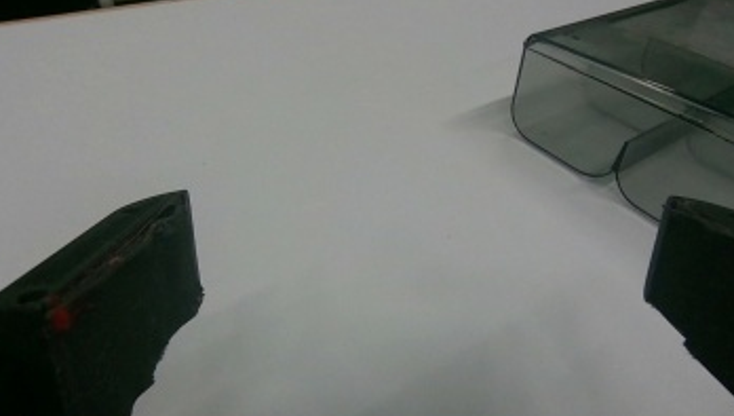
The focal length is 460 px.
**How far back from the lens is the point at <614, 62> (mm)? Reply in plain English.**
From where the picture was taken, the point at <614, 62> is about 181 mm away.

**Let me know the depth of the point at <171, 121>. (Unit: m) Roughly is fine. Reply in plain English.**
Seen from the camera, the point at <171, 121> lies at a depth of 0.24 m.

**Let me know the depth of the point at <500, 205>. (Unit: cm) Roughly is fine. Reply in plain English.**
The distance between the lens and the point at <500, 205> is 19 cm.

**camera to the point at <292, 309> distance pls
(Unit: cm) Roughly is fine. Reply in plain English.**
Looking through the camera, the point at <292, 309> is about 15 cm away.

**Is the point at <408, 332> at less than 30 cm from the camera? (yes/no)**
Yes.

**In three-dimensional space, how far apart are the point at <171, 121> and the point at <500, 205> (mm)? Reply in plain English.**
From the point at <171, 121> to the point at <500, 205> it is 168 mm.

